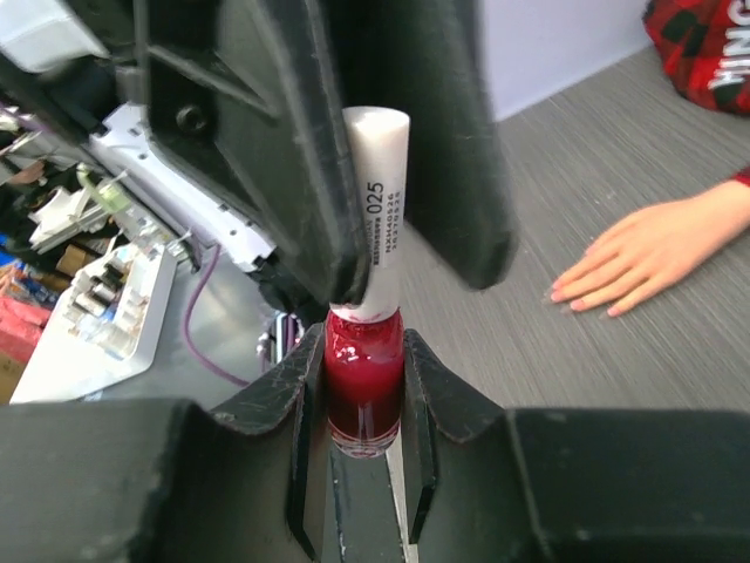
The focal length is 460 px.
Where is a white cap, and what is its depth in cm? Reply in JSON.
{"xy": [379, 129], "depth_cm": 8.1}
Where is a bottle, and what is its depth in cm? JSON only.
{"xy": [363, 358], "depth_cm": 10.5}
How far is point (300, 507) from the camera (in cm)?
7.6
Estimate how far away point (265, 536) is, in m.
0.06
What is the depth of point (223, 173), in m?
0.11
